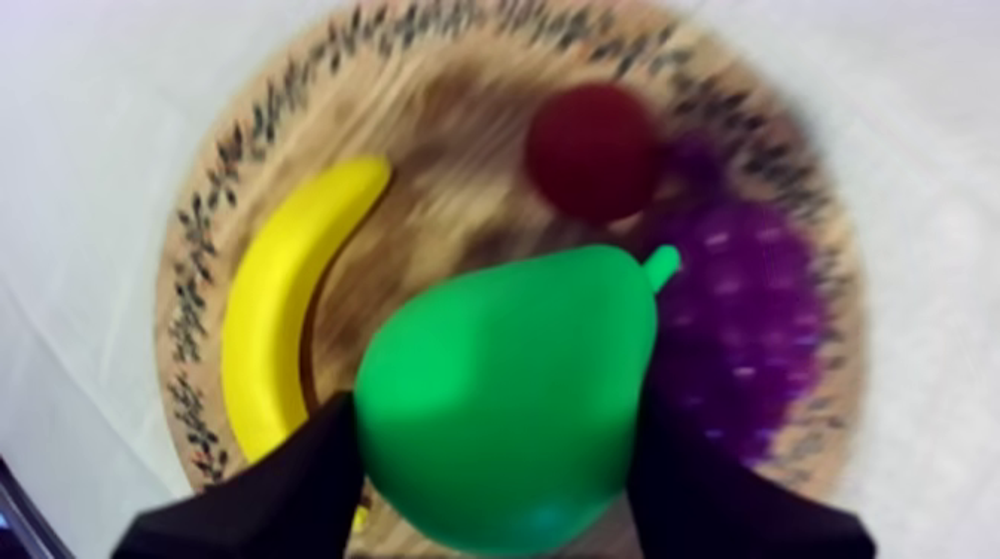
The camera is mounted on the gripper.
Figure out whether the small red fruit located at (594, 147) or the pear located at (506, 388) is nearer the camera.
Answer: The pear is in front.
the small red fruit located at (594, 147) how wide
Answer: Close to 4.5 cm.
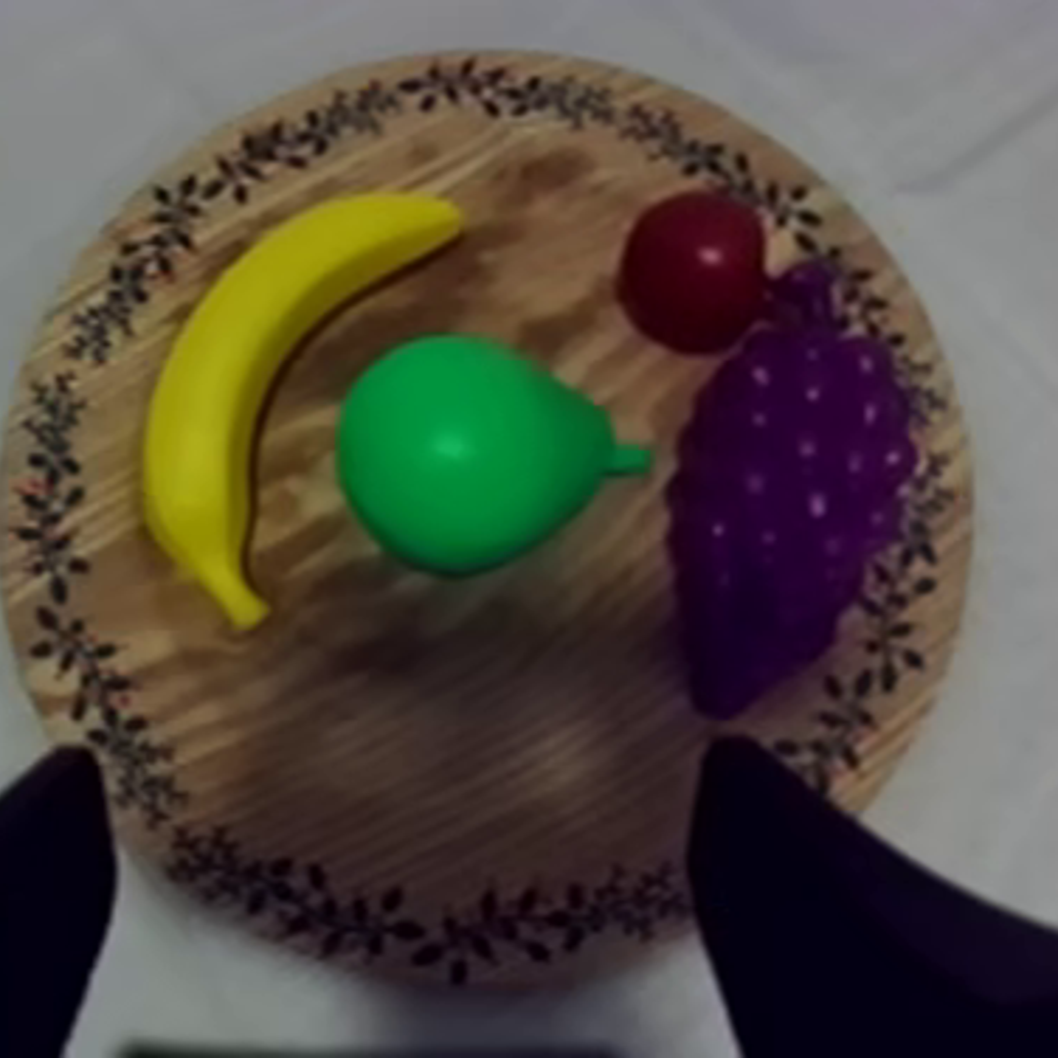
the pear located at (468, 451) how wide
Answer: Close to 6.5 cm.
